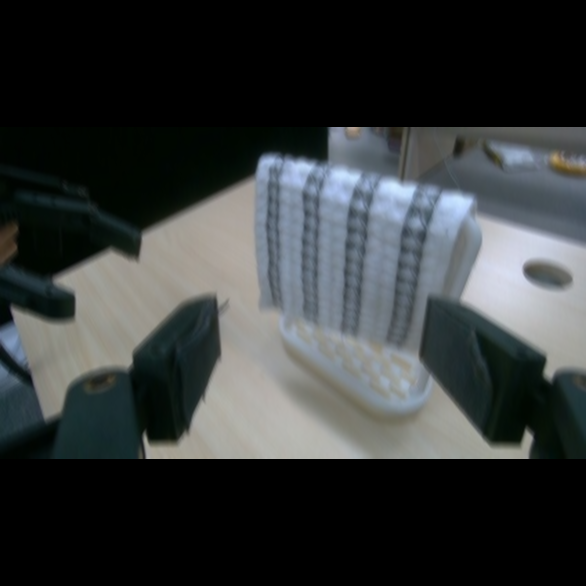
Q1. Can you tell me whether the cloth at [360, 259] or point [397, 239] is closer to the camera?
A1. point [397, 239]

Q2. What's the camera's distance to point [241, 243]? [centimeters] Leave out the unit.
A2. 48.1

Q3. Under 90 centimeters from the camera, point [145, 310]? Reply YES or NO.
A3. YES

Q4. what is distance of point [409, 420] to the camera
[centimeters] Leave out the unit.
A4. 26.0

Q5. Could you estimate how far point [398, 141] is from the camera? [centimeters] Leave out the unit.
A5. 218.4

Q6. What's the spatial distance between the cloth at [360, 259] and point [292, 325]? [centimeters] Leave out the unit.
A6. 16.5

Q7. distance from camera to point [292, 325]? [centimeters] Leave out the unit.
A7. 33.4

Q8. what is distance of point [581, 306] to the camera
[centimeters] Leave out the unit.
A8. 32.0

